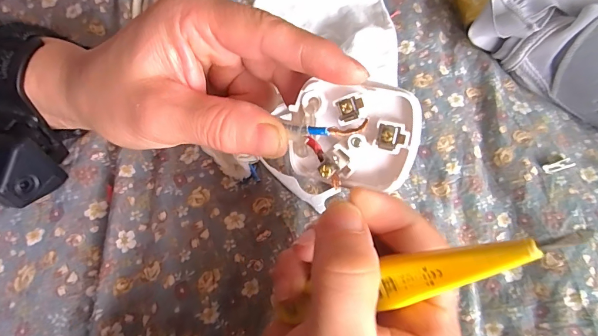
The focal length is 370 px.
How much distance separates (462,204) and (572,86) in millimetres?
112

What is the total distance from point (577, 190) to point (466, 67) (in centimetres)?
11.1

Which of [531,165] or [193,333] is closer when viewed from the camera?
[193,333]

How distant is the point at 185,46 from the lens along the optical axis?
0.156 metres

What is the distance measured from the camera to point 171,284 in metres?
0.193

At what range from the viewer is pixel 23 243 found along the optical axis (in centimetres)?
20.4

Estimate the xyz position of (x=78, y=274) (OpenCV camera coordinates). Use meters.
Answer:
(-0.118, 0.057, 0.197)

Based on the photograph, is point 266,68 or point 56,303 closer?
point 266,68

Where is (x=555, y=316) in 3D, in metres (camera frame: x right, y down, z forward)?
(0.145, 0.084, 0.210)

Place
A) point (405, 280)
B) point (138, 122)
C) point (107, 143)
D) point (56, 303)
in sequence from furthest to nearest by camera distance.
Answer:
point (107, 143) → point (56, 303) → point (138, 122) → point (405, 280)

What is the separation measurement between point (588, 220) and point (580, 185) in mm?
24

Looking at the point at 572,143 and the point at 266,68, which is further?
the point at 572,143

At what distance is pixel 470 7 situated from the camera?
0.281 m

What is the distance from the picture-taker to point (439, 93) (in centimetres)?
26.2

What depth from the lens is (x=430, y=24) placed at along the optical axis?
0.291 m

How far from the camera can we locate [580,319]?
0.685 feet

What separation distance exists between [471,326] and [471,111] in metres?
0.143

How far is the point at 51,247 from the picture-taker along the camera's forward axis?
20.2cm

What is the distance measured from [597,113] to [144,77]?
0.280 m

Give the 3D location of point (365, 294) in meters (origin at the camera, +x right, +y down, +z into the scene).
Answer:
(0.021, 0.041, 0.118)

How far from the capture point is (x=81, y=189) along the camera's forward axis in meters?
0.217

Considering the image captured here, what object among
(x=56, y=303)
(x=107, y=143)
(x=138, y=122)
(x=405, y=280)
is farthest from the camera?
(x=107, y=143)

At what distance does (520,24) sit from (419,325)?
0.209m
